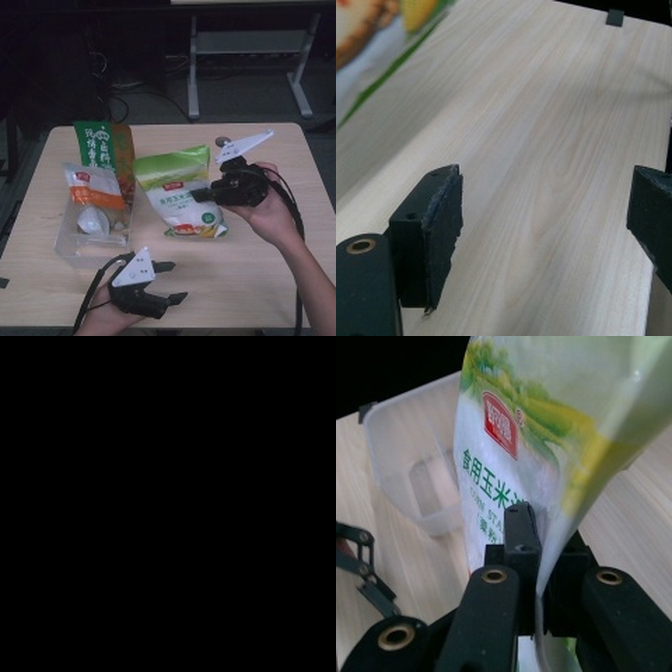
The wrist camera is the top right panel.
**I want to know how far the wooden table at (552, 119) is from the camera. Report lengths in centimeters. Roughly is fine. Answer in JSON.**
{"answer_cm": 25}

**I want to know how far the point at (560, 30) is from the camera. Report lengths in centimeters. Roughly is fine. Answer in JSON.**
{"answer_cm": 36}

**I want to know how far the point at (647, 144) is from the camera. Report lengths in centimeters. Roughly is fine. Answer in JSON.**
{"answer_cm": 24}

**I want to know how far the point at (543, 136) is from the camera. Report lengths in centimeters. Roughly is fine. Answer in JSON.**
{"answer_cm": 24}

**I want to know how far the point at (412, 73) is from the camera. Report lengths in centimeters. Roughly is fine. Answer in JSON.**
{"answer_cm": 29}

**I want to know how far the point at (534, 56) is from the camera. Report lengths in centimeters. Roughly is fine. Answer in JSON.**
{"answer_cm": 32}

